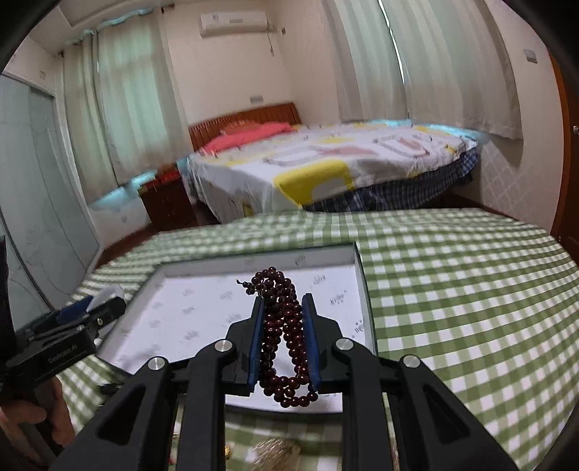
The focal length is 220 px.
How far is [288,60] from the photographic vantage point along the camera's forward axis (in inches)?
80.26

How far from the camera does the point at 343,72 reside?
1.47 m

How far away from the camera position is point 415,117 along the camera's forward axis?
1199 mm

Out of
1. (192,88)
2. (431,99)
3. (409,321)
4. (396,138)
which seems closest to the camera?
(409,321)

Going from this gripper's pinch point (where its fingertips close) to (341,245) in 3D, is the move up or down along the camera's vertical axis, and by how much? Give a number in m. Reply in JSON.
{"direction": "up", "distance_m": 0.041}

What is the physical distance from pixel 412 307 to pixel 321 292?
0.11 m

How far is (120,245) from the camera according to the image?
2.05 meters

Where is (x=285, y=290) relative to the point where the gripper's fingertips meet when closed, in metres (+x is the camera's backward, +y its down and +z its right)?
(-0.003, -0.012, 0.001)

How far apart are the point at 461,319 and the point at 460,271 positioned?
84 mm

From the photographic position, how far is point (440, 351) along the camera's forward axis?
0.15 meters

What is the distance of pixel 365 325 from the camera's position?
0.661ft

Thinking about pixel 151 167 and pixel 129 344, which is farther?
pixel 151 167

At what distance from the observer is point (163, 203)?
190.2 centimetres

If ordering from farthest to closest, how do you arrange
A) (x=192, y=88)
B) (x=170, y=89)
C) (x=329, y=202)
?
(x=192, y=88) → (x=170, y=89) → (x=329, y=202)

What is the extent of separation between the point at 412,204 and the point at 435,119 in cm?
92.6

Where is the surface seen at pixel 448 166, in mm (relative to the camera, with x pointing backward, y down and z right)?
(-800, -401, 811)

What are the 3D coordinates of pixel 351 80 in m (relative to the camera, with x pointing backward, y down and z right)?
(-1.461, -1.472, 0.609)

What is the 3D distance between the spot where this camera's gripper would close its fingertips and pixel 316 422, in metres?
0.11

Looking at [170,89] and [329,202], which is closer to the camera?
[329,202]

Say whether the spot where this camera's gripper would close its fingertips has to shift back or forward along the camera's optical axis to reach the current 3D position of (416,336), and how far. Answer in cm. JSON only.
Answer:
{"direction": "forward", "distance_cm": 5.0}

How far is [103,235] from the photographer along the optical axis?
1.96 metres

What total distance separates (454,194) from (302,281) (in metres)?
1.62

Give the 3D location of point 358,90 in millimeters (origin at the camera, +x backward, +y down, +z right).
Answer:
(-1468, -1364, 654)

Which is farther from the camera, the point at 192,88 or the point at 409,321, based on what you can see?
the point at 192,88

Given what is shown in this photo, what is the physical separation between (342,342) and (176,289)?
32.3cm

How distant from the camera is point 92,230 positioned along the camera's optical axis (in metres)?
1.82

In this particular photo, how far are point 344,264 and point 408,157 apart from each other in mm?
663
